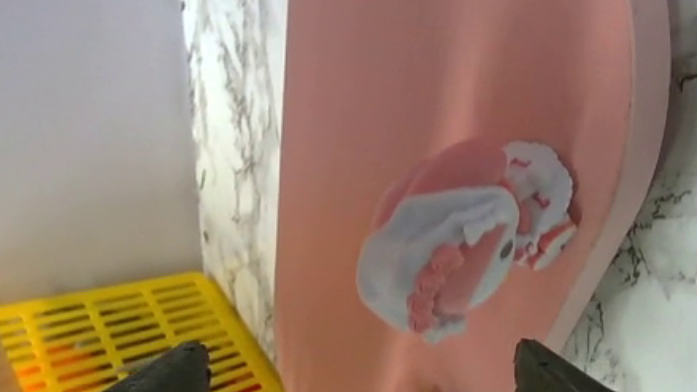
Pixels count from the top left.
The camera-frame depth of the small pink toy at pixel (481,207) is 14.5 cm.
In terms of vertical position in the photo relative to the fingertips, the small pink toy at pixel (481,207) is further up.
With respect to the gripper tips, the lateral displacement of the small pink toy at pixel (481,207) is 2.9 cm to the right.
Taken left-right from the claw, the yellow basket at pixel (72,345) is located 25.0 cm to the left.
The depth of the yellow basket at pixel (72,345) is 50.9 cm.
